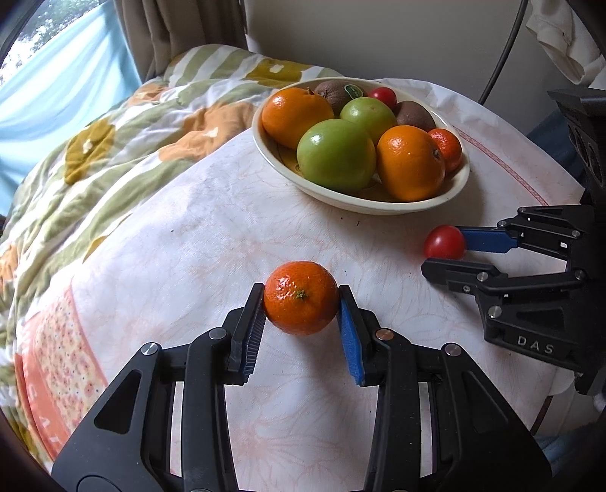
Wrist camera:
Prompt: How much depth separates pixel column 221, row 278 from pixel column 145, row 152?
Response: approximately 13 in

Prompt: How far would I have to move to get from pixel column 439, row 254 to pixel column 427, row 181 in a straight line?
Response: approximately 2 in

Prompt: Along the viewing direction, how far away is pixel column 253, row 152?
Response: approximately 8 in

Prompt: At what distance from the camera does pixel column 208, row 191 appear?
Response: approximately 7 in

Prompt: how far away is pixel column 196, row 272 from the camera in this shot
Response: approximately 6 in

